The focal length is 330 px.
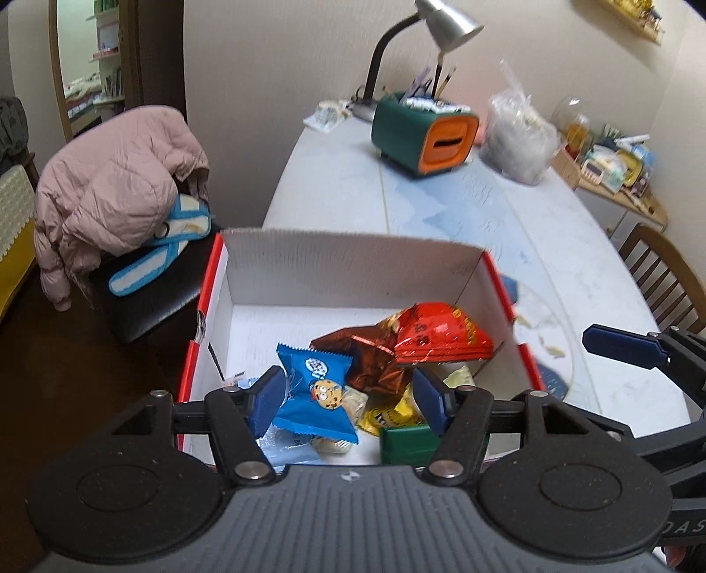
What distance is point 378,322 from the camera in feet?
1.258

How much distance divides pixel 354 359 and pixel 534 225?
0.525 m

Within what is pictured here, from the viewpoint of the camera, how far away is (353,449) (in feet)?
0.925

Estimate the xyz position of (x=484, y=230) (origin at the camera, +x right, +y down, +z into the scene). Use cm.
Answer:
(24.1, -11.3, 54.8)

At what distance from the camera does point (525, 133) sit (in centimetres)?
62.9

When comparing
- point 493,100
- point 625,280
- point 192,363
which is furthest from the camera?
point 493,100

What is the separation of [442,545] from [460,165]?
2.621 feet

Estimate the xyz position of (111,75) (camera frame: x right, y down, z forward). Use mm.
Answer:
(-1965, -1808, 1720)

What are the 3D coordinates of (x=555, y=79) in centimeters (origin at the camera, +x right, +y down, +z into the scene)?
(71.3, -74.2, 79.2)

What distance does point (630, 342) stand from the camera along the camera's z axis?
135 mm

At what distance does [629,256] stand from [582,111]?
1.793ft

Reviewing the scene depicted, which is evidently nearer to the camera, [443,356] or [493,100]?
[443,356]

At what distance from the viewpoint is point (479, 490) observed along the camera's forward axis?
5.0 cm

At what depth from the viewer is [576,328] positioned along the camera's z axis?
42.6 cm

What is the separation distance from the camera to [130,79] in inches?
63.95

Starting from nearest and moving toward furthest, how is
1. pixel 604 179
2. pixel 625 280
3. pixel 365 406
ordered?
pixel 365 406 < pixel 625 280 < pixel 604 179

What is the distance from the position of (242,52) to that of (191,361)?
3.417 ft

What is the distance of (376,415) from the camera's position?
0.289 meters

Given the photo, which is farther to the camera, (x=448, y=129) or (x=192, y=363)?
(x=448, y=129)

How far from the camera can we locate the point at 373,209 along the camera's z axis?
533 millimetres

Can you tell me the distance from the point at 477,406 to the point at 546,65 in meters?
1.224

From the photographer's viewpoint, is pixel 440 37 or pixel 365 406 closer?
pixel 365 406

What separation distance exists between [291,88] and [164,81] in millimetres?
1711
